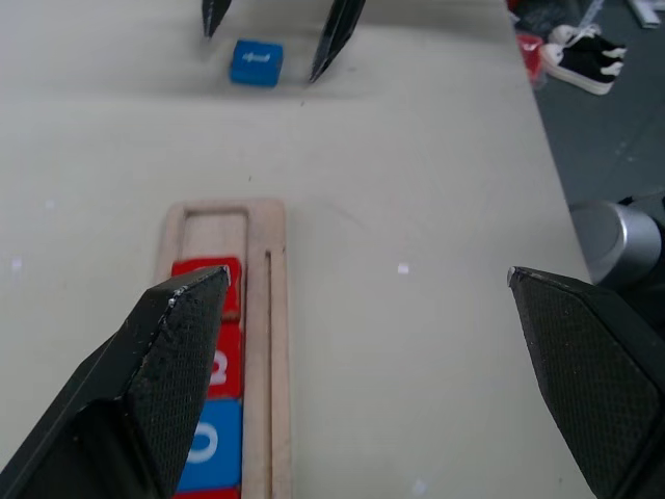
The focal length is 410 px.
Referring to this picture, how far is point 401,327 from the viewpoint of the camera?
7.48 inches

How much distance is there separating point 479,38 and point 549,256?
0.17 m

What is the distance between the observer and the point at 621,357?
63 millimetres

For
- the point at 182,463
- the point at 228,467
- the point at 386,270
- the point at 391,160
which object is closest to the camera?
the point at 182,463

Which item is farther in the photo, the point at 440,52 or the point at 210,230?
the point at 440,52

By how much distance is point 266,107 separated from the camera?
0.834 ft

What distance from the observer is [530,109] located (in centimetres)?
25.9

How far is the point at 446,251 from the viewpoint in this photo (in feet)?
0.69

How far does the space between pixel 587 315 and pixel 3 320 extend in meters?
0.23

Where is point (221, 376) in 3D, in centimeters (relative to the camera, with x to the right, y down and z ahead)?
(-4.5, 5.1, 16.5)

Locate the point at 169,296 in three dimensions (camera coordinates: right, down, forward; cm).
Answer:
(-2.9, 0.8, 7.3)

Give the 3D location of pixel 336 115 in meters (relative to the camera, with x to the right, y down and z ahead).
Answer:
(0.002, -0.083, 0.252)

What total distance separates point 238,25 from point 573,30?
60.69 inches

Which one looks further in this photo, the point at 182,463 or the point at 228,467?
the point at 228,467

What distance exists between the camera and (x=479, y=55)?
280 millimetres

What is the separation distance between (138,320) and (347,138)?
0.645ft

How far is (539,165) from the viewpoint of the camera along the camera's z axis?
9.41 inches

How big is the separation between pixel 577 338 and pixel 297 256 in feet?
0.48

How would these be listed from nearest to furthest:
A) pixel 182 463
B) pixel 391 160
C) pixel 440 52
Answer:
pixel 182 463 < pixel 391 160 < pixel 440 52

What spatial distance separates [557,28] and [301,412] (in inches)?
67.17

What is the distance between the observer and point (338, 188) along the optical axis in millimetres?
228

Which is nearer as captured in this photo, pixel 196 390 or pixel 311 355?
pixel 196 390

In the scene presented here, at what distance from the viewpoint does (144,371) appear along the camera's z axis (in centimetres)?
6.1
